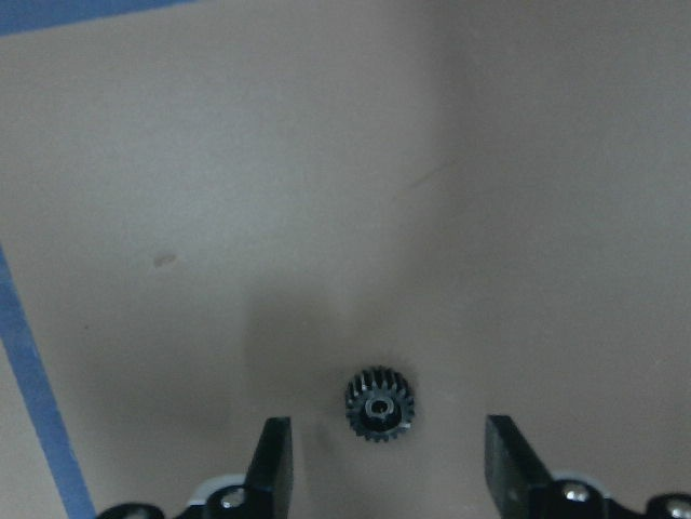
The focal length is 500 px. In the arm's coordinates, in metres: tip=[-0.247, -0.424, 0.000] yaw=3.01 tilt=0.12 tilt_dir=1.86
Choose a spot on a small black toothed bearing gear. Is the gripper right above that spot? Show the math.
Small black toothed bearing gear: at (380, 402)
Spot straight below the gripper: (386, 437)
Offset right in the image ≈ -0.001 m
Offset up in the image ≈ 0.011 m
Image right, in the arm's axes = (cos(yaw), sin(yaw)) = (cos(3.01), sin(3.01)) = (-0.991, 0.131)
Image up, in the arm's axes = (-sin(yaw), cos(yaw)) = (-0.131, -0.991)
Move = offset right * image right + offset up * image up = -0.001 * (-0.991, 0.131) + 0.011 * (-0.131, -0.991) = (0.000, -0.011) m
Goal = tip + move = (-0.247, -0.424) + (0.000, -0.011) = (-0.247, -0.435) m
Length of the move = sqrt(0.000^2 + (-0.011)^2) = 0.011 m
Lined up (within 0.02 m)? 0.011 < 0.02, so yes
